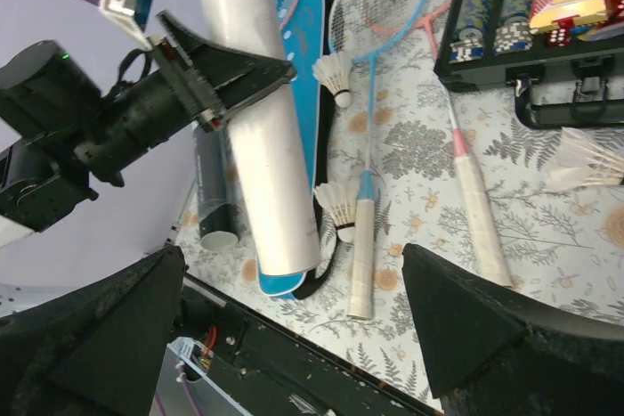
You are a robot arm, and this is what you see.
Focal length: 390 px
If the photo is trimmed a little at a time from the bottom, which of the white shuttlecock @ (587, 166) or the long white tube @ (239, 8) gets cut off first?
the white shuttlecock
To tow the white shuttlecock further from the centre of the photo, which side of it should the rope be tied to, left or right?
right
A tool is carried from the long white tube straight over to the white shuttlecock. Does it head right or left in the picture?
right
With pixel rows counted downward from the top edge, which has the larger row number, the long white tube or the white shuttlecock?
the white shuttlecock
In an image editor, if I drag the long white tube horizontally until it overlaps the gripper, which direction, right or left, do I drag?
right
